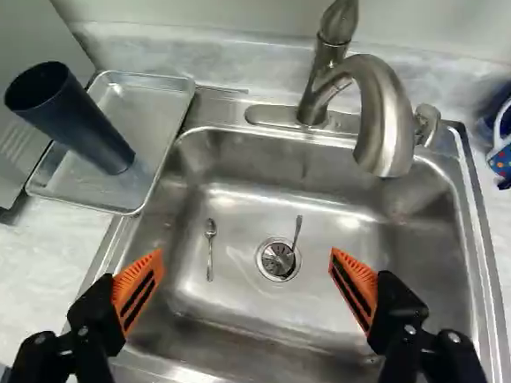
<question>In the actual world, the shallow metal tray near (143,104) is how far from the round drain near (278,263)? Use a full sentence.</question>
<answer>Measured in 3D, the distance from the shallow metal tray near (143,104) to the round drain near (278,263) is 49.2 cm.</answer>
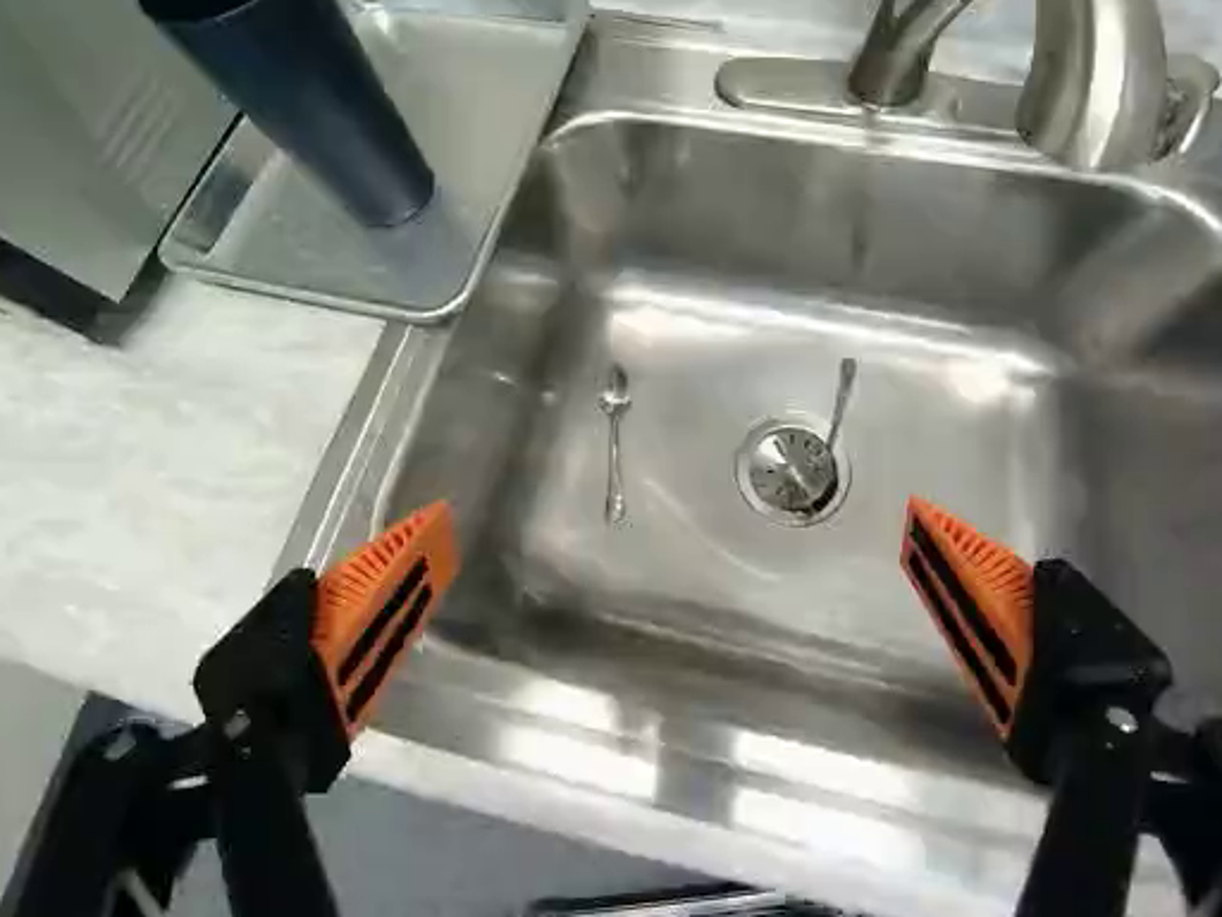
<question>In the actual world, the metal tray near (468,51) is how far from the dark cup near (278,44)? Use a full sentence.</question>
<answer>Measured in 3D, the distance from the metal tray near (468,51) to the dark cup near (278,44) is 24.3 cm.</answer>
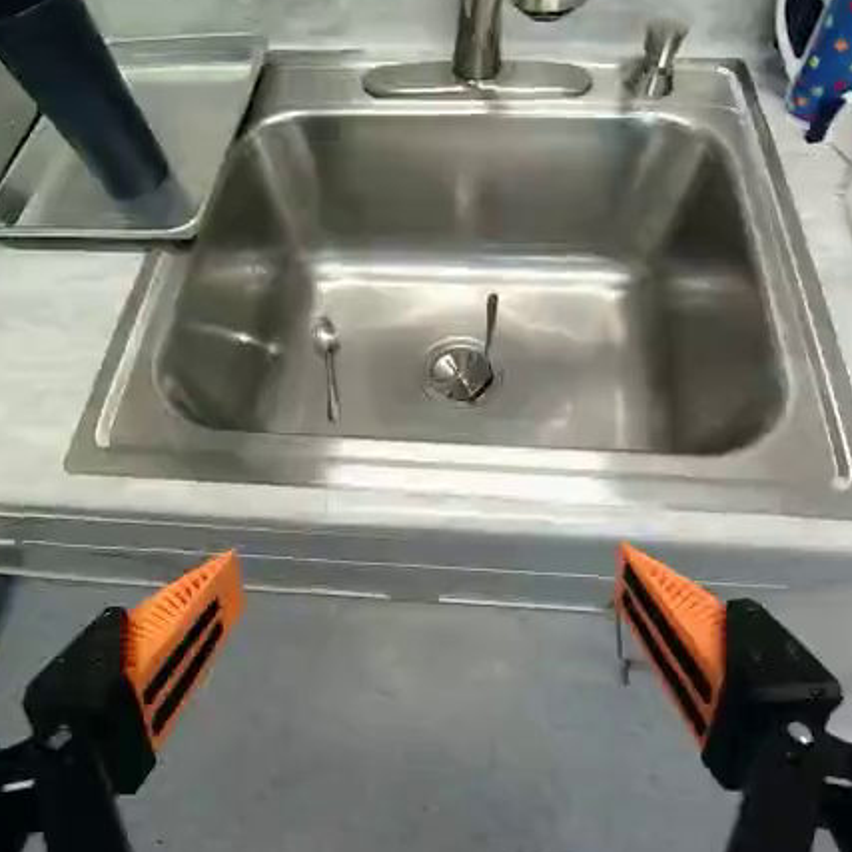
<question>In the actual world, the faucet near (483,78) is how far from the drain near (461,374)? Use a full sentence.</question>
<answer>Measured in 3D, the distance from the faucet near (483,78) to the drain near (461,374) is 33.1 cm.</answer>
